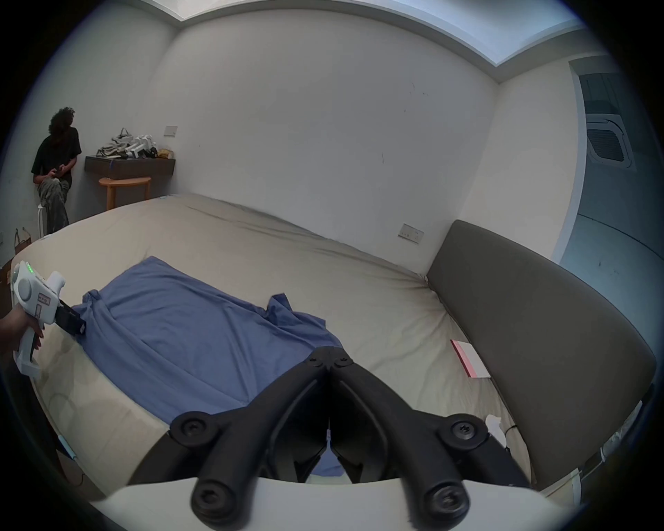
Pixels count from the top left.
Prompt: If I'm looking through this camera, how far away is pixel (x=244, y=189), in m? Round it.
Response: Looks like 1.26 meters.

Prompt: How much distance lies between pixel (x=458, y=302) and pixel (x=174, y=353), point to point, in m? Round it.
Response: roughly 1.20 meters

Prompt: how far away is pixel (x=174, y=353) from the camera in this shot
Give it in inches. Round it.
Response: I'd estimate 11 inches.

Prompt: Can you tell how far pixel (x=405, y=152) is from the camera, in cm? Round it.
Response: Pixel (x=405, y=152) sits about 110 centimeters away.

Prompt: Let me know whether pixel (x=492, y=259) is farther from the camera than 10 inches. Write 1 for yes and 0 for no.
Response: 1

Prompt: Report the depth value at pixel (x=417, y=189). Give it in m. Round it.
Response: The camera is 1.19 meters from pixel (x=417, y=189).

